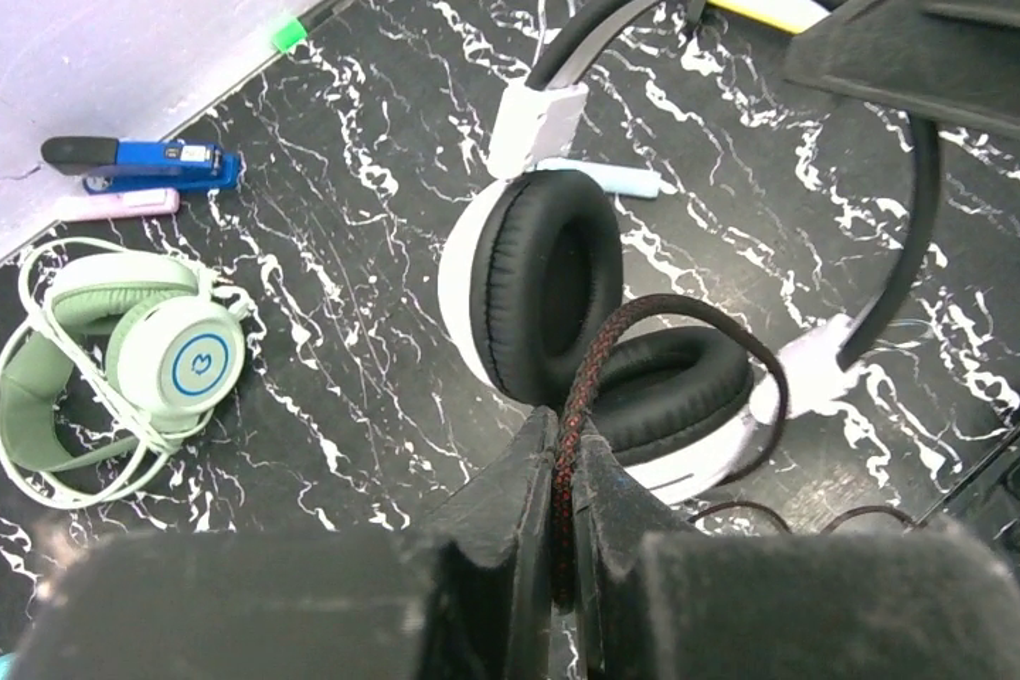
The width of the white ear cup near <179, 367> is 94 millimeters.
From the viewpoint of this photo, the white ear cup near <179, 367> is 465 millimeters away.
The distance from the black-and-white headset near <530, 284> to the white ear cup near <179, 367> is 373 millimeters.
